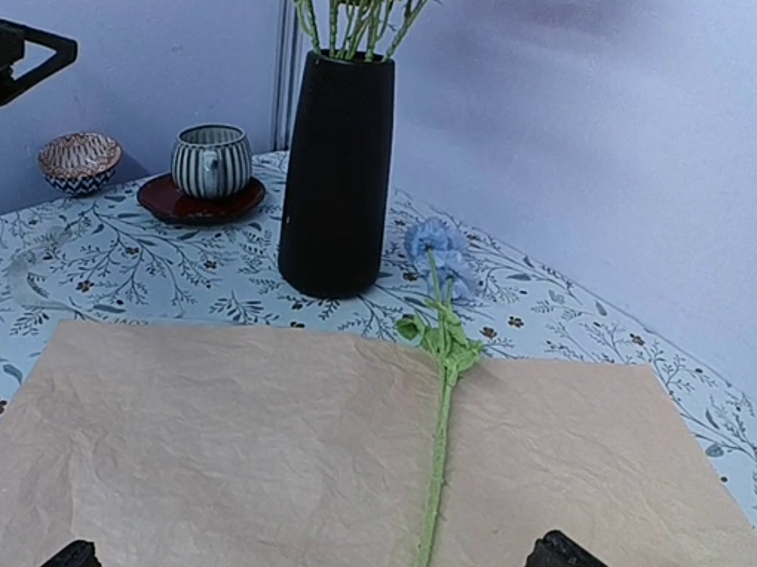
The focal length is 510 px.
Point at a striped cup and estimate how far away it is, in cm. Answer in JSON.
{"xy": [212, 153], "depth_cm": 54.6}
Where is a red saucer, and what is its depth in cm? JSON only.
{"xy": [161, 196], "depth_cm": 58.9}
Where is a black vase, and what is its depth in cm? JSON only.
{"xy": [342, 141], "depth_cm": 37.9}
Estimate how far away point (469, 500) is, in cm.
29.2
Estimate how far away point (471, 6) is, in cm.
51.2
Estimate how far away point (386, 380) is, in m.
0.37
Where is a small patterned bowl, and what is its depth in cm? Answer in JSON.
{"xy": [77, 164], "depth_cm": 60.9}
